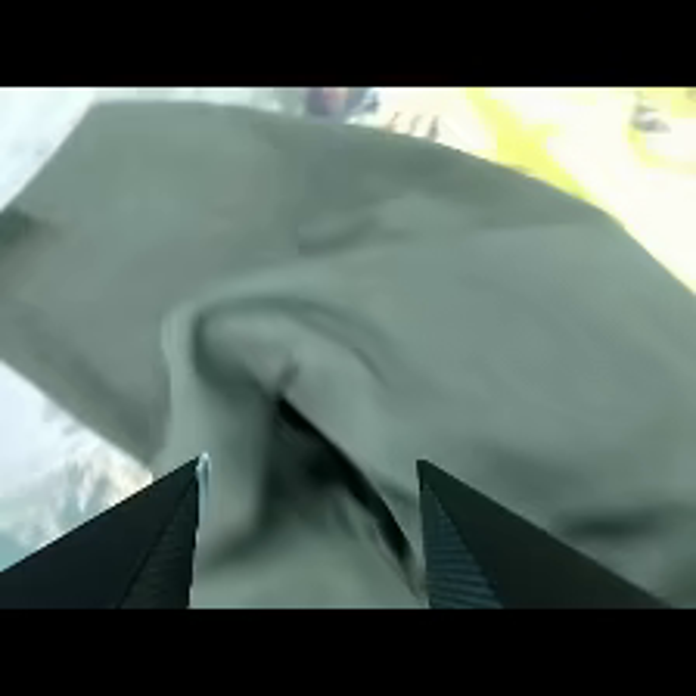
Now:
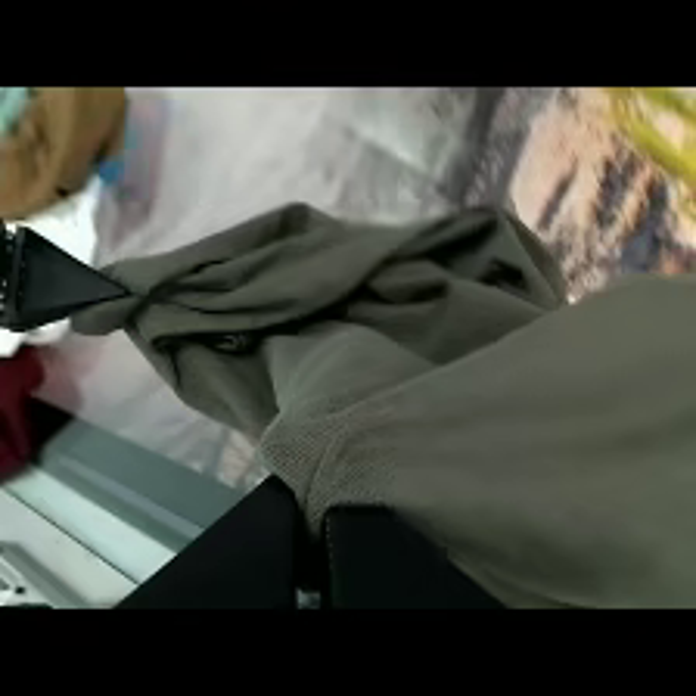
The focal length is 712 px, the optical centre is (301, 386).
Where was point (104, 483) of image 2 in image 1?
out of view
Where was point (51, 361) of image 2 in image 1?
out of view
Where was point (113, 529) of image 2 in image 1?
out of view
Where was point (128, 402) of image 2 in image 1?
out of view
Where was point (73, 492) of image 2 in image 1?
out of view
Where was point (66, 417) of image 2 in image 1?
out of view
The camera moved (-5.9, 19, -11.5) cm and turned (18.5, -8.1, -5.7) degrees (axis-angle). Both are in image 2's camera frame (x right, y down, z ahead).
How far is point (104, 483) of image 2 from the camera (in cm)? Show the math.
Same point in image 1: out of view, so can't triangulate
Depth by eye ≈ 69.7 cm
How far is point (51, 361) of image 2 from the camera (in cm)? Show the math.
Same point in image 1: out of view, so can't triangulate
Depth by eye ≈ 81.4 cm
